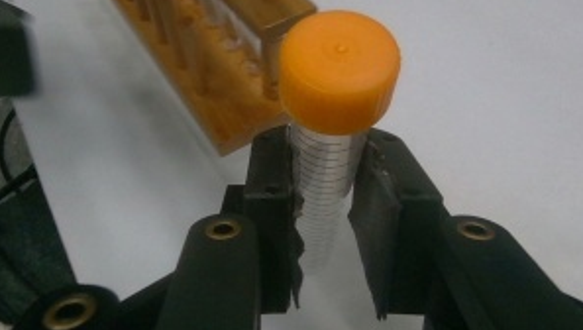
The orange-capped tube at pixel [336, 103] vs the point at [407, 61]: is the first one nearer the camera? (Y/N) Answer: Y.
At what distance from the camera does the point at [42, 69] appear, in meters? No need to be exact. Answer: 0.30 meters.
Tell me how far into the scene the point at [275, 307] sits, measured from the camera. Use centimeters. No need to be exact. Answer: 8 centimeters.
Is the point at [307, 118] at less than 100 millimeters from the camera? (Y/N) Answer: Y.
